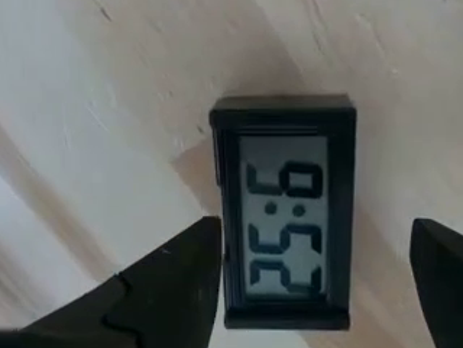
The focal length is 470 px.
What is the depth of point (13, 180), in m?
0.129
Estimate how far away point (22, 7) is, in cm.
11.3
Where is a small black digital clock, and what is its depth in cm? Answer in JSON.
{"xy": [285, 213], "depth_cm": 11.5}
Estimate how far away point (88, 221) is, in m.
0.132
